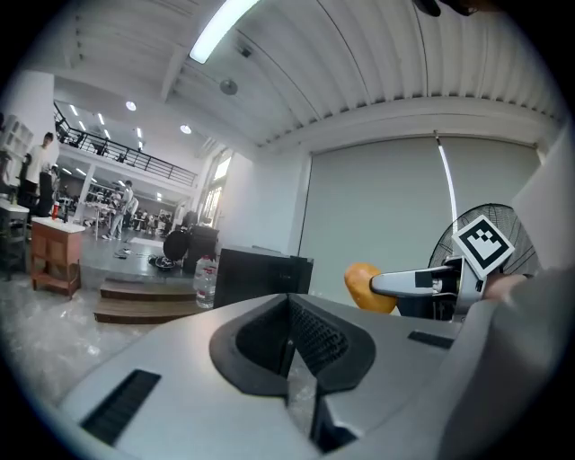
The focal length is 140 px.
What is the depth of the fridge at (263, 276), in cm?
66.0
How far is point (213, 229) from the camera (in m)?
2.505
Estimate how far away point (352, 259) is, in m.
1.520
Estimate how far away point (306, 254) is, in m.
1.897
